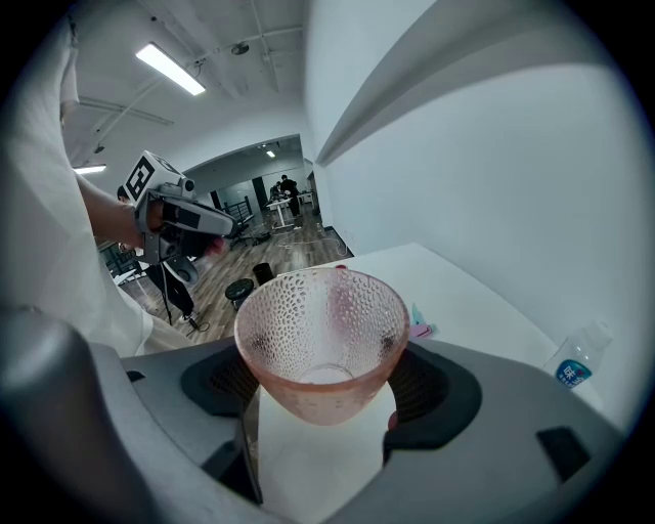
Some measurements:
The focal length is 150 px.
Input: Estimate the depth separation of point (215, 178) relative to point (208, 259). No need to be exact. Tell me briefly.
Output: That's about 2 feet.
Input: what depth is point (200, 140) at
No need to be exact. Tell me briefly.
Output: It's about 7 feet away.
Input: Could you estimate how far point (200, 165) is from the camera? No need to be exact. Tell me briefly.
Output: Somewhere near 8 feet.
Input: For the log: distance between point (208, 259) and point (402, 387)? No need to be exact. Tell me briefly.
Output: Estimated: 14 feet.
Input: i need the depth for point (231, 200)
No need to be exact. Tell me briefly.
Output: Roughly 14 feet.
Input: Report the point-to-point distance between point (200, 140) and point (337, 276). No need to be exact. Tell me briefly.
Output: Approximately 14 feet.
